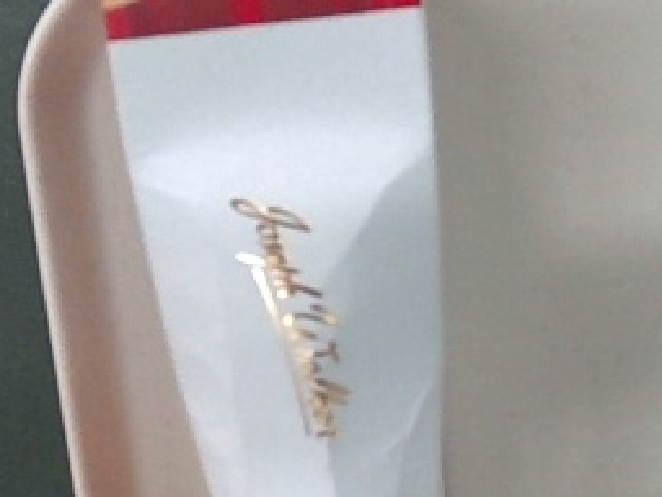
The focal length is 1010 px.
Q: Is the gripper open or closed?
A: Can't tell; no gripper is visible
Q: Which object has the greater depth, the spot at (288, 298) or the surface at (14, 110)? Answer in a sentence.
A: The farther one is the surface at (14, 110).
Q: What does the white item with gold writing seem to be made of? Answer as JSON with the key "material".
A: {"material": "paper"}
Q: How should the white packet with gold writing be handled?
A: Grip gently to avoid crushing it
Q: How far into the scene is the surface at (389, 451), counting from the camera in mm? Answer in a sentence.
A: The camera is 125 millimetres from the surface at (389, 451).
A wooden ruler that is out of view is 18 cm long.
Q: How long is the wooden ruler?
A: 18 cm
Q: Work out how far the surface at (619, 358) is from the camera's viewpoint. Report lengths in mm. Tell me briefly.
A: 205 millimetres or so.
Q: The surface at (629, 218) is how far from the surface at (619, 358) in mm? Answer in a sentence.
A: I get 29 millimetres.
